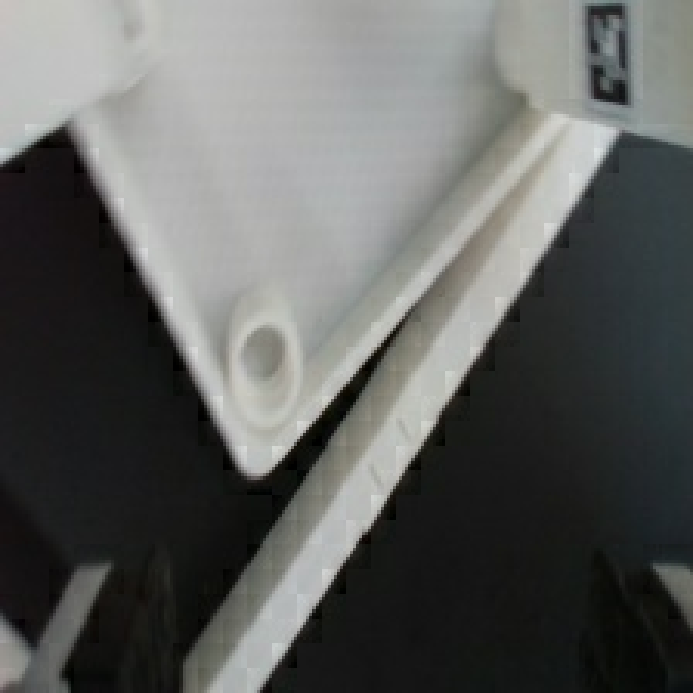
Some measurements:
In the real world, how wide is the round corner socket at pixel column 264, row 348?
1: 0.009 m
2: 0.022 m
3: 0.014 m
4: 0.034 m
4
